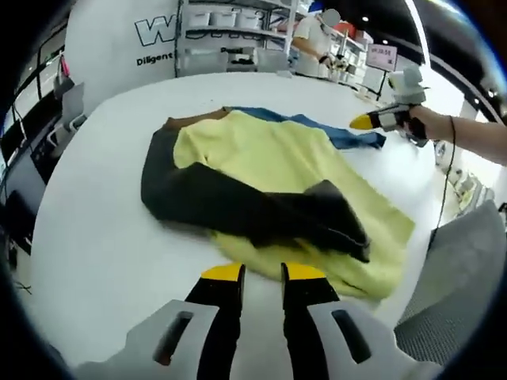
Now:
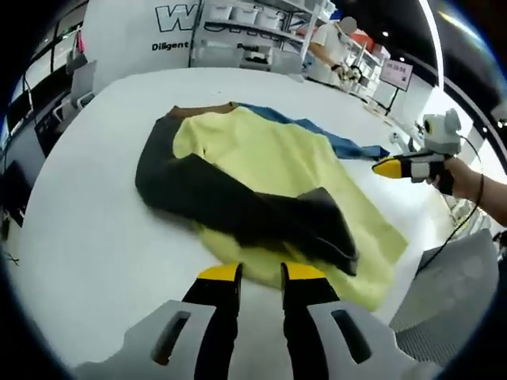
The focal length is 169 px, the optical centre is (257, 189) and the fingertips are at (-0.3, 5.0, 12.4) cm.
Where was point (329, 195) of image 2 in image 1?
[334, 187]
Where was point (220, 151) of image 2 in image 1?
[222, 157]
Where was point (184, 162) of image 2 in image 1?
[188, 172]
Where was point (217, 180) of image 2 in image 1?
[220, 186]
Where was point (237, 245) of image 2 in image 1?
[252, 246]
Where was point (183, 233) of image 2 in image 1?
[195, 241]
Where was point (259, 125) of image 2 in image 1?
[255, 126]
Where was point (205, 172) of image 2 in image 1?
[208, 181]
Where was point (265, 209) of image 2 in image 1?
[271, 209]
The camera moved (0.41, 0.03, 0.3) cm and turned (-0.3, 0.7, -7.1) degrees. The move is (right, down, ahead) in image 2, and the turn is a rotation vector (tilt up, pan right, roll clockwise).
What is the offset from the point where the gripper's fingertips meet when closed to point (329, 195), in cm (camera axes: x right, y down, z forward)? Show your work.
Match in image 1: (334, 187)
Lens distortion: small
Corrected for the turn = (334, 187) rotated by (0.3, -0.7, 7.1) degrees = (331, 195)
Shift in x = 331 - 329 = 2 px, too small to triangulate
Estimated depth: about 14.1 cm
Right of the camera: about 6.5 cm
Down from the camera: about 0.5 cm
From the fingertips = (right, down, depth) - fingertips = (6.5, 0.5, 14.1) - (-0.3, 5.0, 12.4) = (6.8, -4.5, 1.7) cm
Between the fingers? no
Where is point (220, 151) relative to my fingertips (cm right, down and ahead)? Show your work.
Match in image 1: (222, 157)
Lens distortion: small
Corrected for the turn = (222, 157) rotated by (0.3, -0.7, 7.1) degrees = (224, 152)
Shift in x = 224 - 220 = 4 px, too small to triangulate
Estimated depth: about 21.6 cm
Right of the camera: about -4.9 cm
Down from the camera: about -5.1 cm
From the fingertips = (right, down, depth) - fingertips = (-4.9, -5.1, 21.6) - (-0.3, 5.0, 12.4) = (-4.6, -10.1, 9.2) cm
Between the fingers? no
